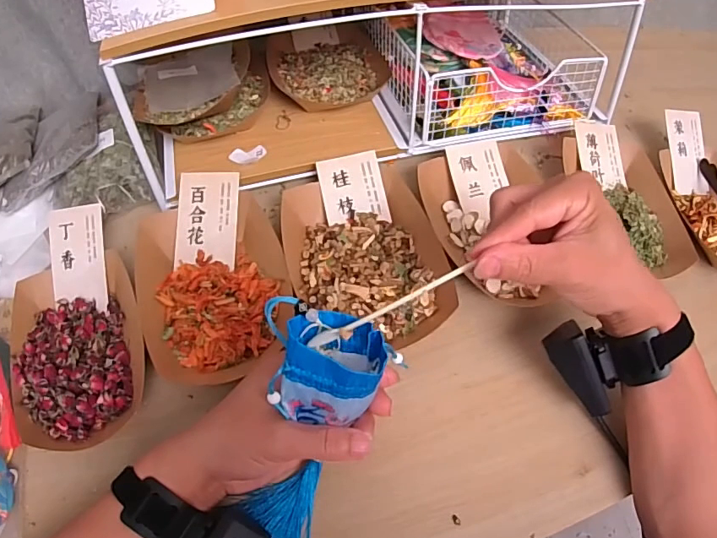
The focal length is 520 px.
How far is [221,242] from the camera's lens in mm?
440

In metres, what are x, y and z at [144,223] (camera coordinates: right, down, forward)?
(-0.186, -0.041, 0.425)

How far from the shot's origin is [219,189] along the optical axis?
0.443 m

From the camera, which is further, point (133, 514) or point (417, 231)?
point (417, 231)

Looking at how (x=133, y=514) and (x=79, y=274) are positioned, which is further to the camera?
(x=79, y=274)

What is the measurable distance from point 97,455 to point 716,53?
1073 millimetres

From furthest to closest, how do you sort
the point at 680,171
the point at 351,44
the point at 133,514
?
the point at 351,44
the point at 680,171
the point at 133,514

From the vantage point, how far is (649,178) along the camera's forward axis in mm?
482

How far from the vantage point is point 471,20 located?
21.31 inches

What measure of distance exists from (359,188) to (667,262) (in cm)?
30.4

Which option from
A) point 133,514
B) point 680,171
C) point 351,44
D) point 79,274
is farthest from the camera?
point 351,44

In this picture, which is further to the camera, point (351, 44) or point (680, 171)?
point (351, 44)

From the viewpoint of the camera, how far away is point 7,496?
0.999 ft

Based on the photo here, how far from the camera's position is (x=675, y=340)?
292 millimetres

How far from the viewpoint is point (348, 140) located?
0.498 m

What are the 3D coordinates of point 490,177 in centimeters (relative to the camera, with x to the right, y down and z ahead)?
(12.5, -8.7, 47.7)

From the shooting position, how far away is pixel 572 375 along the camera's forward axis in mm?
339

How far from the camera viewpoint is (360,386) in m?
0.281

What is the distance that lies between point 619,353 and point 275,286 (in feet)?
0.858

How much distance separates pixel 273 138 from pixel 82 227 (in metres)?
0.203

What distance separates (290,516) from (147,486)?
102 millimetres

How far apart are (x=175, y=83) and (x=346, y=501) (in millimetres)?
411

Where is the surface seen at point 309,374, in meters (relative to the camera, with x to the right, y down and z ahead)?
(-0.027, 0.057, 0.279)
